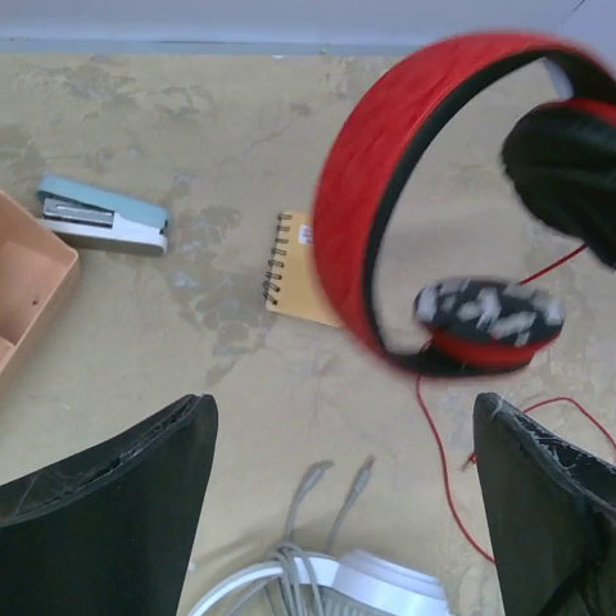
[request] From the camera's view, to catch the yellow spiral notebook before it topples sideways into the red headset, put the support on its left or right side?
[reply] right
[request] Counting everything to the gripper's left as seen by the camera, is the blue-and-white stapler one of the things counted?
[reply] yes
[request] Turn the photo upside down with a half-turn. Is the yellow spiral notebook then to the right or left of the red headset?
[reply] right
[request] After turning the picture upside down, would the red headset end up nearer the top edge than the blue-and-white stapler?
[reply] yes
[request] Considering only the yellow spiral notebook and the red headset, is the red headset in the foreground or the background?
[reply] the foreground
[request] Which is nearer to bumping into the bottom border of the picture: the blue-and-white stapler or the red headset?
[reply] the red headset
